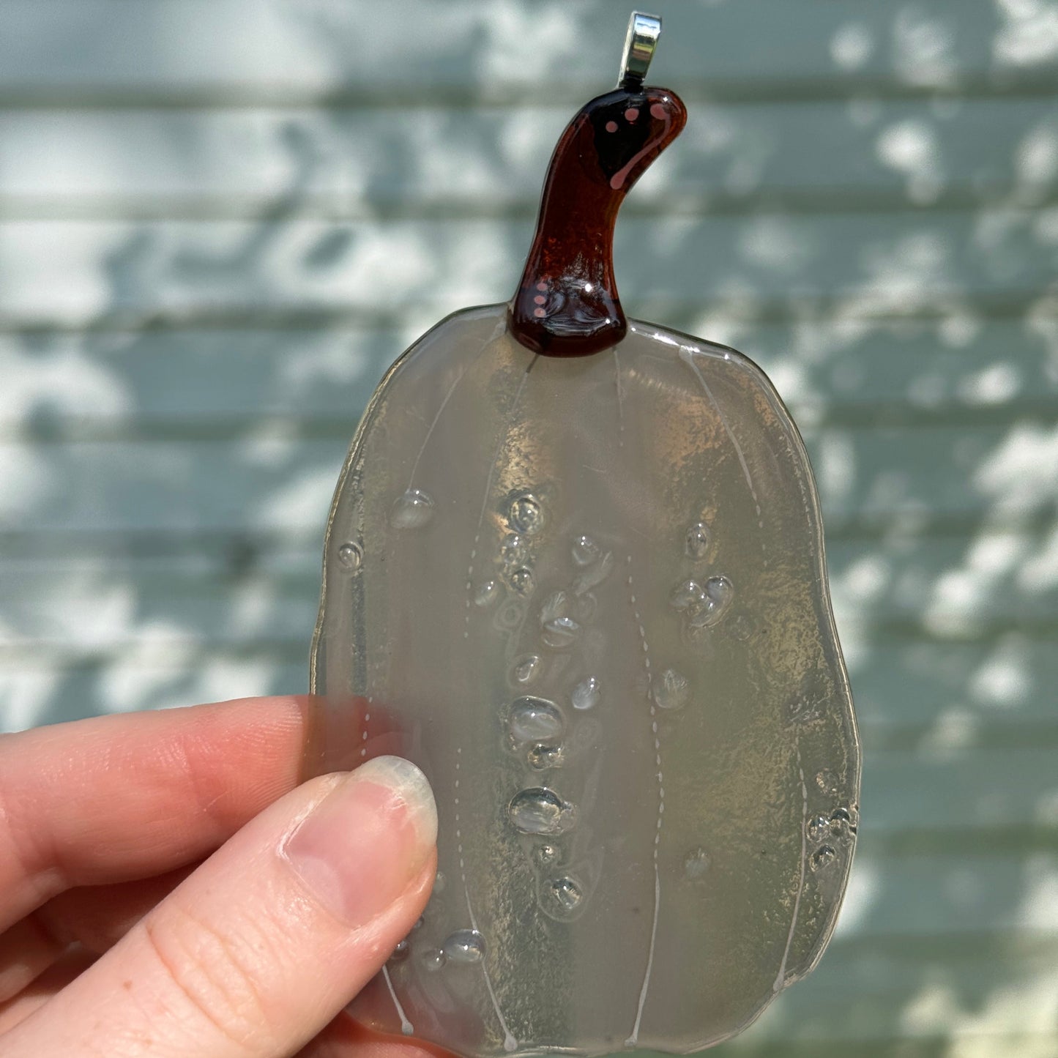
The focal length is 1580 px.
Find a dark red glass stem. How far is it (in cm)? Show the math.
Position in the image: (586, 221)
Edge pixels: (544, 354), (632, 83)
Span in pixels = sqrt((632 - 544)^2 + (354 - 83)^2) = 285 px
True span: about 3.1 cm
Depth = focal length * true span / span in pixels = 1580 * 3.1 / 285 = 17.2 cm
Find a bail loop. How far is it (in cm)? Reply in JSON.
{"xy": [638, 49], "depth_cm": 16.2}
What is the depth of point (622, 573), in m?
0.177
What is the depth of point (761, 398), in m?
0.177
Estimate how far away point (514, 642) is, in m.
0.177
